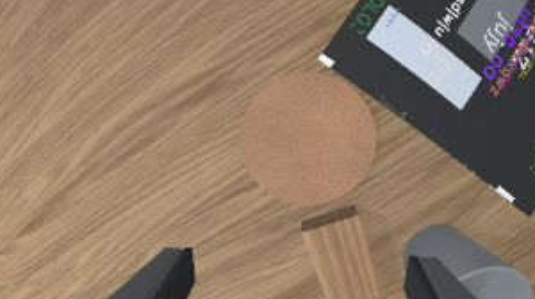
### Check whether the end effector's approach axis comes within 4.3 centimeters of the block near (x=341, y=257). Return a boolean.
false

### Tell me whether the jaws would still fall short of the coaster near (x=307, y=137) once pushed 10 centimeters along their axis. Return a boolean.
true

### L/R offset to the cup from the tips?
14.5 centimeters to the right

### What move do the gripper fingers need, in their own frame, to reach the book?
12.6 centimeters to the right; 6.2 centimeters up; 17.8 centimeters forward

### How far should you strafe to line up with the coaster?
0.2 centimeters to the right

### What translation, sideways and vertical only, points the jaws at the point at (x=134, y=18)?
13.7 centimeters to the left; 9.5 centimeters up

